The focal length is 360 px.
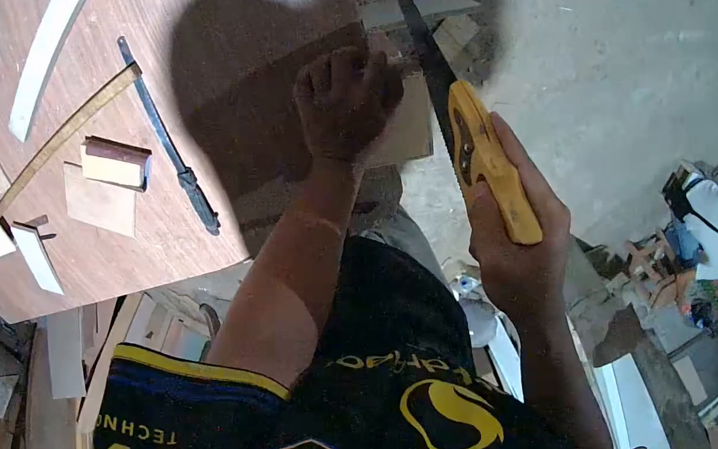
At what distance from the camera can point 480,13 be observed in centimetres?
101.4

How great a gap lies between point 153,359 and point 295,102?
29.8cm

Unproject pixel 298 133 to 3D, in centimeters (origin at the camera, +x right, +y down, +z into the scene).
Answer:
(-7.1, -10.5, 40.1)

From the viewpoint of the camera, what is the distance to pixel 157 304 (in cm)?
165.9

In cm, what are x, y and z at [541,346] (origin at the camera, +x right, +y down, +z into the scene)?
(13.5, 9.3, 23.3)

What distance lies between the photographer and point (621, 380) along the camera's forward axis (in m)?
1.91

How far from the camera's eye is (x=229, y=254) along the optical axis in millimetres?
556

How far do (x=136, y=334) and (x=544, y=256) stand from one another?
207.5 centimetres

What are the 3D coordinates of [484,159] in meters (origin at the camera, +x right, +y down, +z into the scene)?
(0.088, -0.046, 0.238)

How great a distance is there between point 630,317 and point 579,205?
728 mm

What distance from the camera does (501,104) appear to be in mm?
1234

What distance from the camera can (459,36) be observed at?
1.04 m

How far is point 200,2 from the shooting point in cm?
31.2

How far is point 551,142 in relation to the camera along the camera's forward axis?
1.37m

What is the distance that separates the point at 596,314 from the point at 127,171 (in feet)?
6.05

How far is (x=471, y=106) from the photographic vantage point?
25.0 cm

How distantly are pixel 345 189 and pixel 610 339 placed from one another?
174.4 cm
